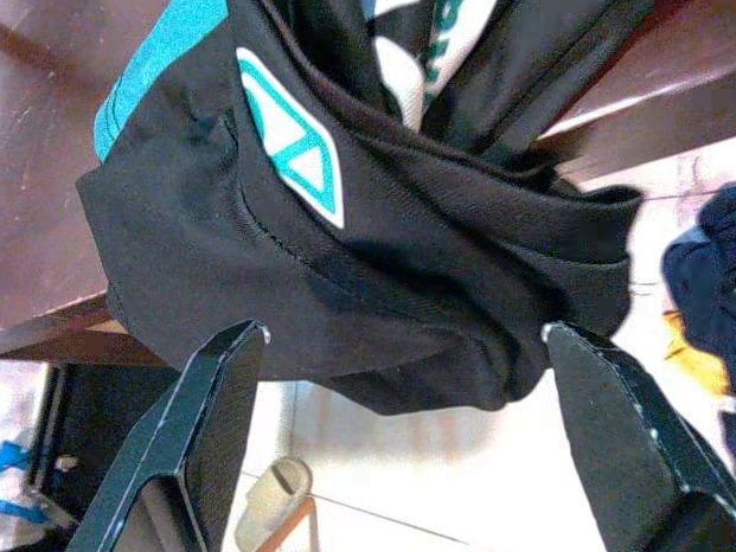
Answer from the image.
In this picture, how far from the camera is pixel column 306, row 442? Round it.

96 centimetres.

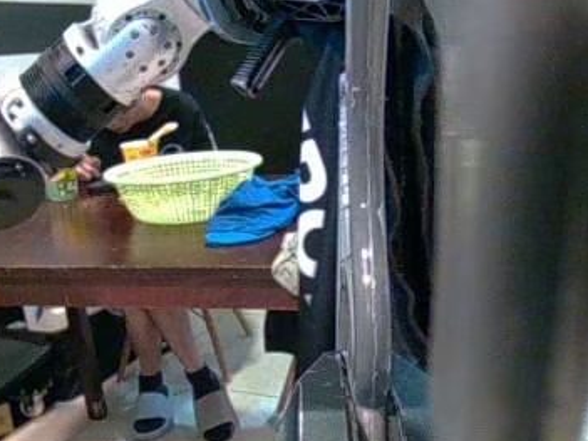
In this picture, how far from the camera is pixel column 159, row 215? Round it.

104 centimetres.

